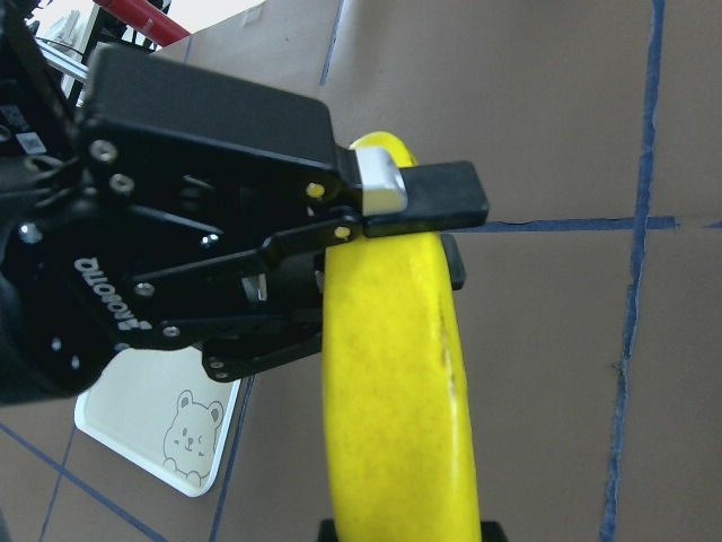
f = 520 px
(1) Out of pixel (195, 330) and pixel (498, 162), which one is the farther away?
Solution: pixel (498, 162)
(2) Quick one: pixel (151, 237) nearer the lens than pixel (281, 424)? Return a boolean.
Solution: true
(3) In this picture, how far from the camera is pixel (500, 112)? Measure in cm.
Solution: 50.1 centimetres
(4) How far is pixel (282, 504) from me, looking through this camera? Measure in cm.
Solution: 53.1 centimetres
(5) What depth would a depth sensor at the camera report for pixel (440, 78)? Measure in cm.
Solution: 56.2 centimetres
